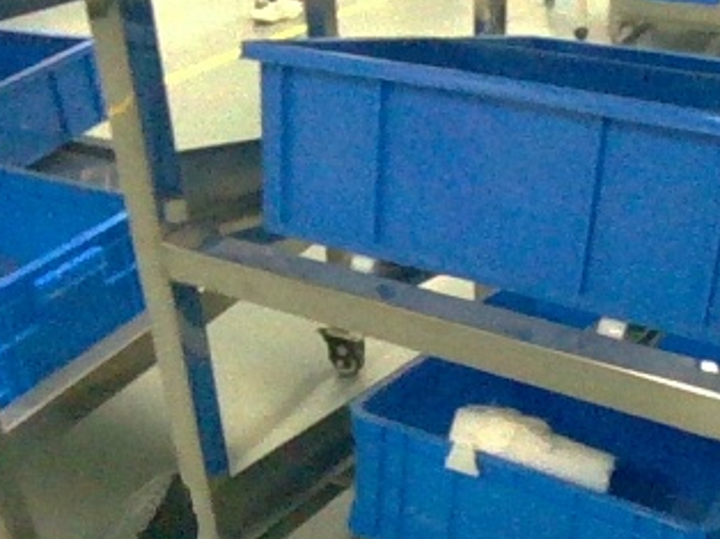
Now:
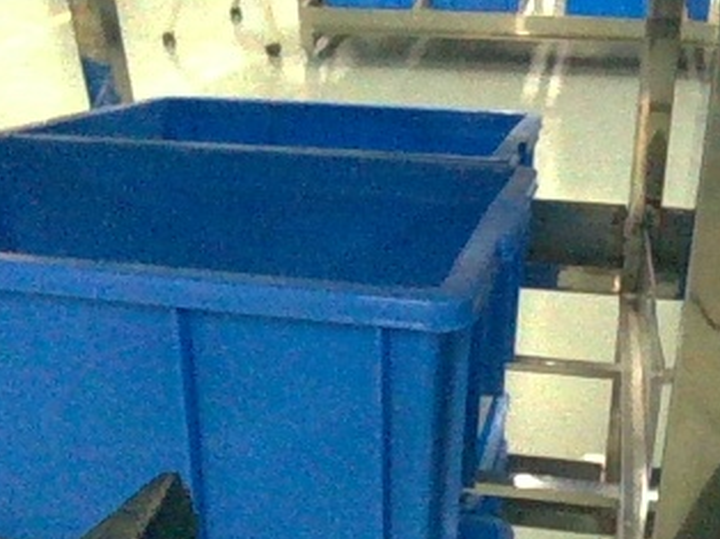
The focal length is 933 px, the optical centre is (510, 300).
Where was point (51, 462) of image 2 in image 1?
[495, 220]
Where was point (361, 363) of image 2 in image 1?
[718, 167]
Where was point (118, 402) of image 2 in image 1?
[549, 181]
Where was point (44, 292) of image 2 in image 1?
[522, 99]
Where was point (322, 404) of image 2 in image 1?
[685, 194]
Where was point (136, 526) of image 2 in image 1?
on the gripper
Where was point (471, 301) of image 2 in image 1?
out of view
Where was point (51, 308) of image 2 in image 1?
[521, 112]
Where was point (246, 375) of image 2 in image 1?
[639, 169]
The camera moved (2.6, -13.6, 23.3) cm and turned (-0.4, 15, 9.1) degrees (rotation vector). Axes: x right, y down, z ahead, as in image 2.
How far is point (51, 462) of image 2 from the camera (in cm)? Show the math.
Match in image 1: (495, 220)
Lens distortion: small
With the camera's turn undone = (495, 220) rotated by (0.4, -15, -9.1) degrees = (231, 234)
Parallax in y = 234 − 462 = -228 px
Pixels from centre = 234 − 300 = -66 px
Depth = (focal length × move down − pixels from centre × move ahead) ÷ parallax = (933 × (-13.6) − (-66) × 23.3) ÷ (-228) = (-12688.8 − (-1537.8)) ÷ (-228) = -11151 ÷ (-228) = 48.9 cm
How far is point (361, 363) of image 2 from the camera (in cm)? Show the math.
Match in image 1: (718, 167)
Lens distortion: small
With the camera's turn undone = (718, 167) rotated by (0.4, -15, -9.1) degrees = (448, 152)
Parallax in y = 152 − 363 = -211 px
Pixels from centre = 152 − 300 = -148 px
Depth = (focal length × move down − pixels from centre × move ahead) ÷ parallax = (933 × (-13.6) − (-148) × 23.3) ÷ (-211) = (-12688.8 − (-3448.4)) ÷ (-211) = -9240.4 ÷ (-211) = 43.8 cm
